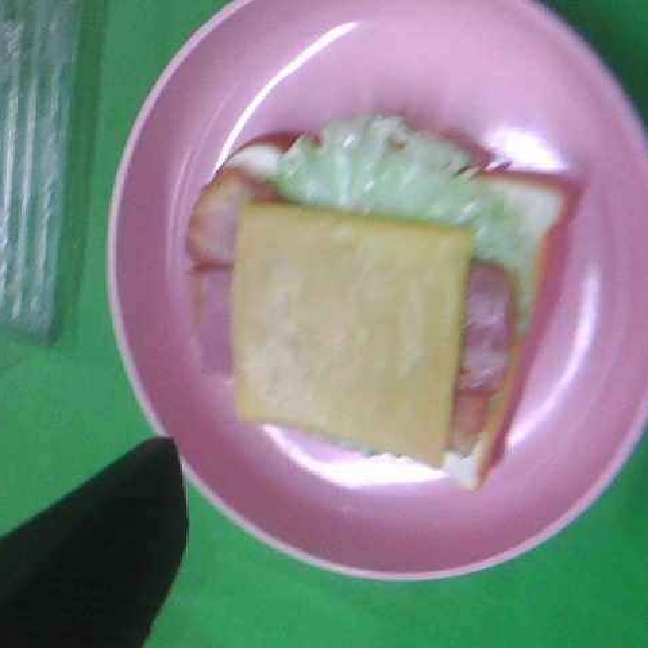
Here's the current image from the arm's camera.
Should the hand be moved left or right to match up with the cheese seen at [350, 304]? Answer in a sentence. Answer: In this image, the cheese seen at [350, 304] sits on the gripper's left.
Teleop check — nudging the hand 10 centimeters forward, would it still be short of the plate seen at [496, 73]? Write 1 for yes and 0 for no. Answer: 1
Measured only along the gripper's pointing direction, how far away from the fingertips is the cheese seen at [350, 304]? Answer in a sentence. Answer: The approach-axis offset between the TCP and the cheese seen at [350, 304] is 11.4 centimeters.
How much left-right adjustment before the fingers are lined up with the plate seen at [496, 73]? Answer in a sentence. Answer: Laterally, the plate seen at [496, 73] lies away from the gripper tips by 2.9 centimeters right.
